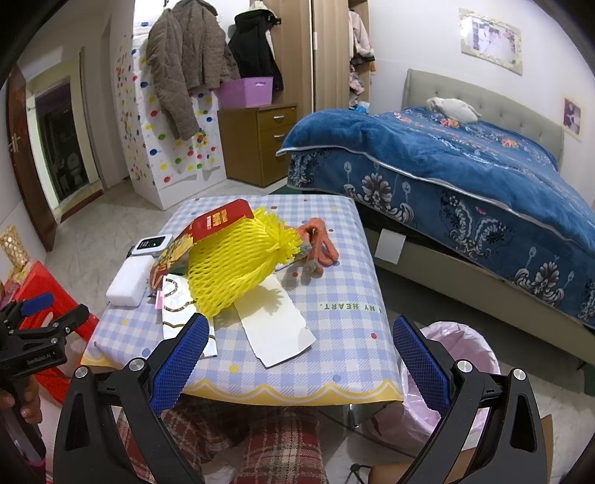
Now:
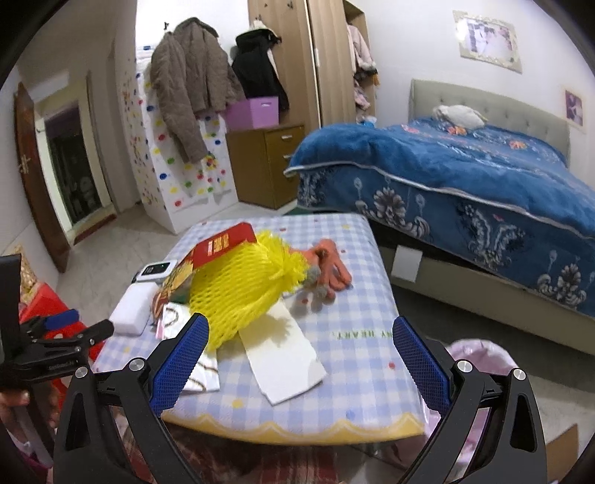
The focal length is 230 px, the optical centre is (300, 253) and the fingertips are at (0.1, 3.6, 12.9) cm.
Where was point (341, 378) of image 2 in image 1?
[328, 345]
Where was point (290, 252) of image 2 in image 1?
[285, 228]
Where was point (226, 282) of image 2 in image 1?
[225, 254]
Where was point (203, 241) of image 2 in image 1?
[202, 216]
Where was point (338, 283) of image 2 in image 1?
[326, 259]
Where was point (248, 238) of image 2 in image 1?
[246, 214]
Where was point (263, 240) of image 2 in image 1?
[259, 216]
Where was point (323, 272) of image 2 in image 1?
[313, 248]
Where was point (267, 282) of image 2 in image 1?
[264, 254]
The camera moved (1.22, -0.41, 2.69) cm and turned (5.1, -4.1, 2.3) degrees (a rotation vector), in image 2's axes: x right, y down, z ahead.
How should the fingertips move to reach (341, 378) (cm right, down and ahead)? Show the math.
Match in image 1: (328, 345)
Lens distortion: too large to triangulate
Depth: about 22.4 cm
Right of the camera: about 4.5 cm
Down from the camera: about 13.8 cm
From the fingertips = (right, down, depth) - fingertips = (4.5, 13.8, 22.4) - (0.1, 3.6, 12.9) = (4.4, 10.2, 9.5) cm
Between the fingers? no
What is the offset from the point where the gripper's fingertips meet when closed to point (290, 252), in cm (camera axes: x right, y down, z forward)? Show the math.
Match in image 1: (285, 228)
Lens distortion: small
Corrected for the turn = (285, 228) rotated by (-5.1, 4.1, -2.3) degrees = (301, 249)
Shift in x = 301 - 290 = 11 px
Pixels from centre = 301 - 300 = 1 px
Depth = (focal length * move right - pixels from centre * move ahead) / shift = (230 * 1.22 - 1 * 2.69) / 11 = (280.6 - 2.69) / 11 = 277.91 / 11 = 25.3 cm
Right of the camera = (x - centre x) * depth / focal length = (290 - 300) * 25.3 / 230 = -1.1 cm
Down from the camera = (y - centre y) * depth / focal length = (252 - 253) * 25.3 / 230 = -0.1 cm
From the fingertips = (right, down, depth) - fingertips = (-1.1, -0.1, 25.3) - (0.1, 3.6, 12.9) = (-1.2, -3.7, 12.4) cm
Between the fingers? no
